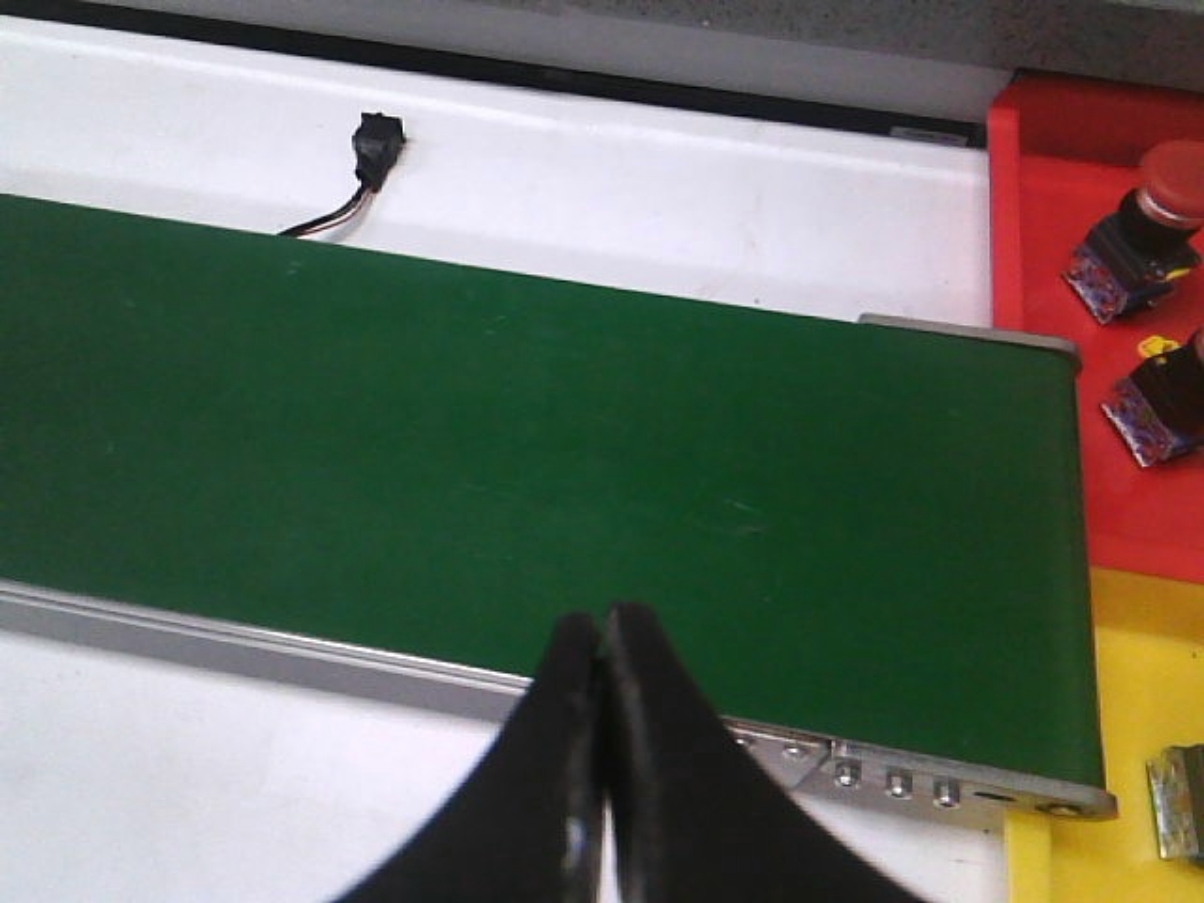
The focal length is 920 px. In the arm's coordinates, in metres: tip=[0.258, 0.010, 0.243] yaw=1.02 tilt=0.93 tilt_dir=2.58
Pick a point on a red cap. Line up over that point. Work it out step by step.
Red cap: at (1172, 164)
Going straight down, the gripper lands at: (615, 868)
Offset right in the picture ≈ 0.222 m
Offset up in the picture ≈ 0.242 m
Picture right, in the arm's axes = (cos(yaw), sin(yaw)) = (cos(1.02), sin(1.02)) = (0.523, 0.852)
Picture up, in the arm's axes = (-sin(yaw), cos(yaw)) = (-0.852, 0.523)
Move = offset right × picture right + offset up × picture up = 0.222 × (0.523, 0.852) + 0.242 × (-0.852, 0.523) = (-0.090, 0.316) m
New position = tip + move = (0.258, 0.010) + (-0.090, 0.316) = (0.168, 0.326) m
Distance to move = √((-0.090)² + 0.316²) = 0.329 m
Lined up before the move (within 0.02 m)? 0.329 ≥ 0.02, so no
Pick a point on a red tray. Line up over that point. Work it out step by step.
Red tray: at (1073, 140)
Going straight down, the gripper lands at: (615, 868)
Offset right in the picture ≈ 0.231 m
Offset up in the picture ≈ 0.324 m
Picture right, in the arm's axes = (cos(yaw), sin(yaw)) = (cos(1.02), sin(1.02)) = (0.523, 0.852)
Picture up, in the arm's axes = (-sin(yaw), cos(yaw)) = (-0.852, 0.523)
Move = offset right × picture right + offset up × picture up = 0.231 × (0.523, 0.852) + 0.324 × (-0.852, 0.523) = (-0.155, 0.366) m
New position = tip + move = (0.258, 0.010) + (-0.155, 0.366) = (0.103, 0.376) m
Distance to move = √((-0.155)² + 0.366²) = 0.397 m
Lined up before the move (within 0.02 m)? 0.397 ≥ 0.02, so no
